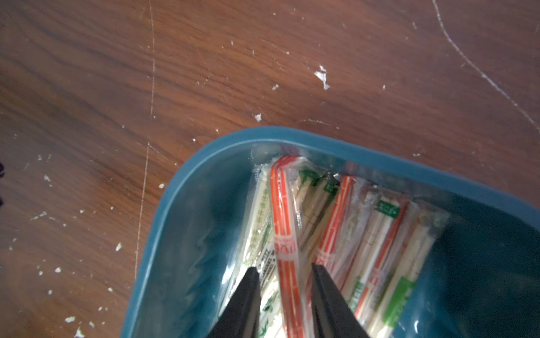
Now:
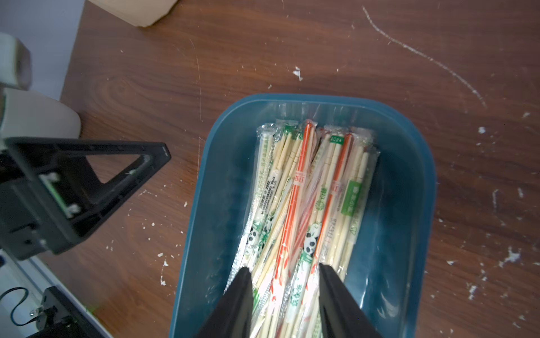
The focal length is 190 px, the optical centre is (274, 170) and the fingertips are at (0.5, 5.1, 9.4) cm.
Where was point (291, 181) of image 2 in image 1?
[305, 256]
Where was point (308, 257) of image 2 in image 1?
out of view
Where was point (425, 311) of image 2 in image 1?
out of view
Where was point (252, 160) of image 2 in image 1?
[241, 204]
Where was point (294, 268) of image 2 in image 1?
out of view
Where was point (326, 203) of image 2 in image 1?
[358, 302]
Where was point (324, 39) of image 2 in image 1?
[369, 32]
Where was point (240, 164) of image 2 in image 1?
[221, 210]
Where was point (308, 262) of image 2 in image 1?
out of view
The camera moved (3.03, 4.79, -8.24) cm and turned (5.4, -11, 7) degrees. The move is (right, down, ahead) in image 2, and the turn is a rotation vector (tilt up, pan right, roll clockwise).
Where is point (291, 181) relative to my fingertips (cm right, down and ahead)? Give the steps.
Same point in image 1: (305, 256)
Lens distortion: small
Corrected for the turn = (305, 256) rotated by (-5.4, 11, -7) degrees = (360, 277)
Disparity in y = 277 - 181 = 96 px
Pixels from centre = 277 - 170 = 107 px
Depth = (focal length * move down - pixels from centre * move ahead) / disparity = (190 * 4.79 - 107 * (-8.24)) / 96 = (910.1 - (-881.68)) / 96 = 1791.78 / 96 = 18.7 cm
Right of the camera = (x - centre x) * depth / focal length = (291 - 274) * 18.7 / 190 = 1.7 cm
Down from the camera = (y - centre y) * depth / focal length = (181 - 170) * 18.7 / 190 = 1.1 cm
From the fingertips = (right, down, depth) - fingertips = (1.7, 1.1, 18.7) - (0.5, 5.1, 9.4) = (1.2, -4.0, 9.3) cm
Between the fingers? no
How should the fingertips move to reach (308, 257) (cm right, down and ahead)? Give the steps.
Same point in image 1: out of view, so can't triangulate
Estimated depth ≈ 17.6 cm
Right of the camera ≈ 3.2 cm
Down from the camera ≈ 7.5 cm
From the fingertips = (right, down, depth) - fingertips = (3.2, 7.5, 17.6) - (0.5, 5.1, 9.4) = (2.7, 2.4, 8.2) cm
Between the fingers? no
